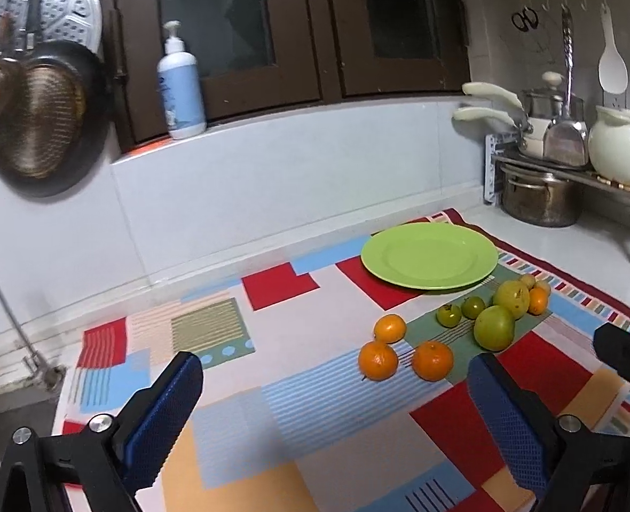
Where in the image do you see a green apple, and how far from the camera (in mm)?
(494, 328), 297 mm

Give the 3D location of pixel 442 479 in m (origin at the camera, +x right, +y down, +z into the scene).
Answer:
(0.099, 0.178, 0.202)

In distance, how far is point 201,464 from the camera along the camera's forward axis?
246mm

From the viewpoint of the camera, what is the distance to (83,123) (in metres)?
0.33

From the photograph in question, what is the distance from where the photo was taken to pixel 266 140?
48.3cm

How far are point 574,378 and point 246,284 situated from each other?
47.2 centimetres

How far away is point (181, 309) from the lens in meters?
0.48

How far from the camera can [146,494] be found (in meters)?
0.21

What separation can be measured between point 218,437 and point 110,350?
25.7cm

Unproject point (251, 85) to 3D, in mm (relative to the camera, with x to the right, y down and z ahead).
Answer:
(-112, -291, 500)

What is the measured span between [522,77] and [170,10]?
0.76 metres

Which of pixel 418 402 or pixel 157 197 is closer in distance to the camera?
pixel 418 402

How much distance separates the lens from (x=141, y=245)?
18.30 inches

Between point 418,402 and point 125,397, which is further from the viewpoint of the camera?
point 125,397

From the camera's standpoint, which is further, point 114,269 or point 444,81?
point 444,81

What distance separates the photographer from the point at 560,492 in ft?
0.12

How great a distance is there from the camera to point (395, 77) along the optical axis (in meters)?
0.59

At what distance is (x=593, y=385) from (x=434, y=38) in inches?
28.56
